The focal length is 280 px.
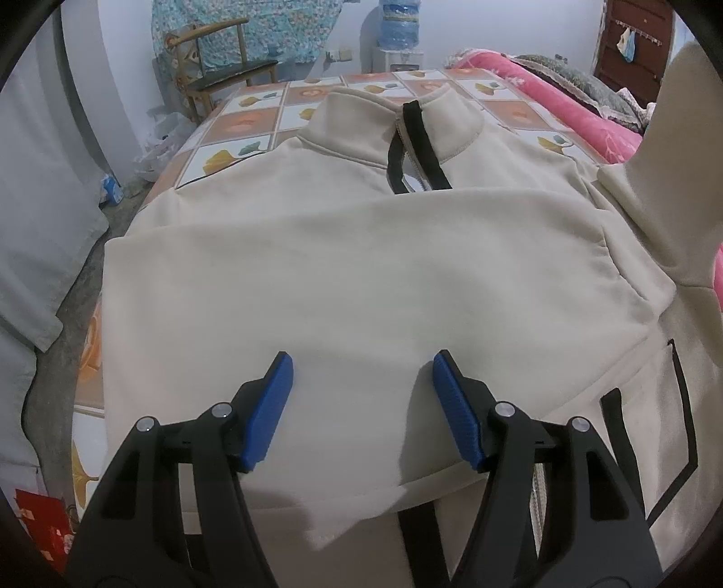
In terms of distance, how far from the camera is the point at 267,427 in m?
0.081

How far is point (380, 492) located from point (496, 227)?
16.4cm

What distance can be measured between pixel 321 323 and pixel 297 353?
19 mm

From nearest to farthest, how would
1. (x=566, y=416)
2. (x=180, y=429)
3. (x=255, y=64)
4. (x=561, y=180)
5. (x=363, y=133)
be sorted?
(x=180, y=429), (x=566, y=416), (x=363, y=133), (x=561, y=180), (x=255, y=64)

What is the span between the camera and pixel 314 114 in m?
0.204

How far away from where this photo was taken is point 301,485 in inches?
3.61

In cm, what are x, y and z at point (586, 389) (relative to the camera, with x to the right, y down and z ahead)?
(11.9, 5.4, 10.6)

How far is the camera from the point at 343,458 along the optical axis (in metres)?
0.099

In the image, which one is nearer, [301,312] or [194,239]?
[301,312]

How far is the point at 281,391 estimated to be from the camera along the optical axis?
0.329ft

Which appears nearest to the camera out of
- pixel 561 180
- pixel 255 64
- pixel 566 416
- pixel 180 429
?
pixel 180 429

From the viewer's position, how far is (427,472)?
9.4 cm

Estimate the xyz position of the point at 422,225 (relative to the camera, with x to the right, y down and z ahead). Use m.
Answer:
(0.036, -0.039, 0.166)

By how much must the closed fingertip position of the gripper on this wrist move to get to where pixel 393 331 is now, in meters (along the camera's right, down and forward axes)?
(0.014, -0.014, 0.002)

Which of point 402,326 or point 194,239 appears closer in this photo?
point 402,326

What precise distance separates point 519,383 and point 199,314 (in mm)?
173

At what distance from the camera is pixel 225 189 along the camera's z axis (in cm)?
19.3

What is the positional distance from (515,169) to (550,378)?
193mm

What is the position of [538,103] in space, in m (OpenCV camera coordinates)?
(0.325, -0.345, 0.357)

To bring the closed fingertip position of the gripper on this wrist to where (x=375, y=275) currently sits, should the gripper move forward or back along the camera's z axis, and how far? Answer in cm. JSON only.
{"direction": "forward", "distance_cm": 2.0}

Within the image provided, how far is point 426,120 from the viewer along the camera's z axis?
189 millimetres

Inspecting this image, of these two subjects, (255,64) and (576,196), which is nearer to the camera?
(576,196)

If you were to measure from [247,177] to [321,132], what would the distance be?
7.0cm

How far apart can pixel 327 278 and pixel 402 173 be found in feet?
0.360

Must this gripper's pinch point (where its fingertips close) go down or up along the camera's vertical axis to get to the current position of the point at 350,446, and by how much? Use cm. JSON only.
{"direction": "down", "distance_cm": 3.1}

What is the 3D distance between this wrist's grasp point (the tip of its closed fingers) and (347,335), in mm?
15

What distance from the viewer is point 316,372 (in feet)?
0.397
